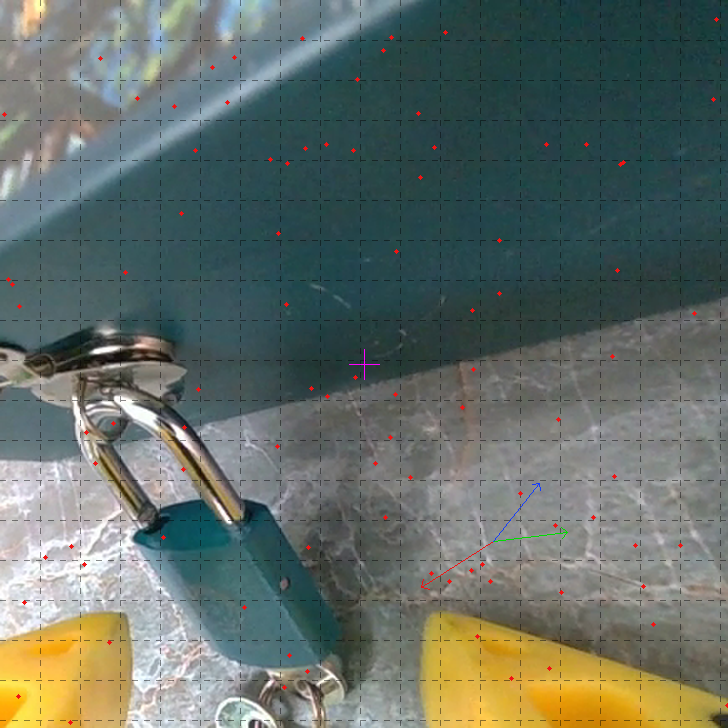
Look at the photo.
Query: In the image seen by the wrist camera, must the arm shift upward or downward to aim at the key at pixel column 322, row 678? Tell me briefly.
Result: Camera frame says down.
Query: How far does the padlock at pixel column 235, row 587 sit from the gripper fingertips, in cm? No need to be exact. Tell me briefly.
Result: About 1 centimetre from the padlock at pixel column 235, row 587.
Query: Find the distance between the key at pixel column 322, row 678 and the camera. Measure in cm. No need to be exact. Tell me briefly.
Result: Somewhere near 11 centimetres.
